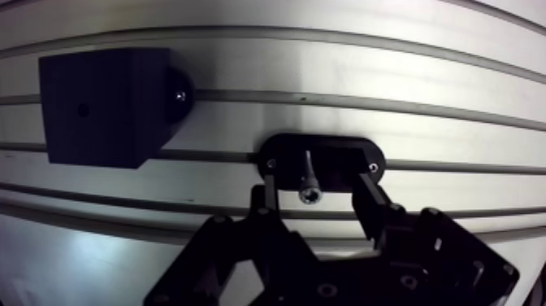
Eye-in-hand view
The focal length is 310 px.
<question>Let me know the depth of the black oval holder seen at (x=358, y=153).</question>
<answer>~9.4 inches</answer>
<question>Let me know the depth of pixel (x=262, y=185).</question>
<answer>~6.5 inches</answer>
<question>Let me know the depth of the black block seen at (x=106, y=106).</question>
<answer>~6.7 inches</answer>
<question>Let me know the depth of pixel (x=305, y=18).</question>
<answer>~8.5 inches</answer>
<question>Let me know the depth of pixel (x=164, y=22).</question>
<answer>~8.6 inches</answer>
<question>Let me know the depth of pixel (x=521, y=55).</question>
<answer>~8.3 inches</answer>
